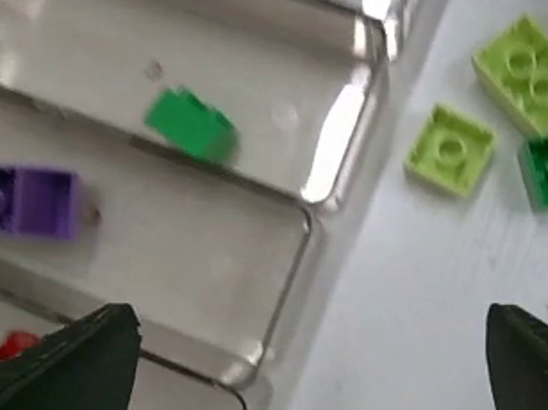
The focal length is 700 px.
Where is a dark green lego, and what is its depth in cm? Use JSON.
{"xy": [191, 127], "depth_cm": 30.8}
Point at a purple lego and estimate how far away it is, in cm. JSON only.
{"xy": [9, 200], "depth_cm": 31.0}
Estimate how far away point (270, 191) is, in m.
0.280
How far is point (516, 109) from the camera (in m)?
0.308
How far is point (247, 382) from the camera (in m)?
0.335
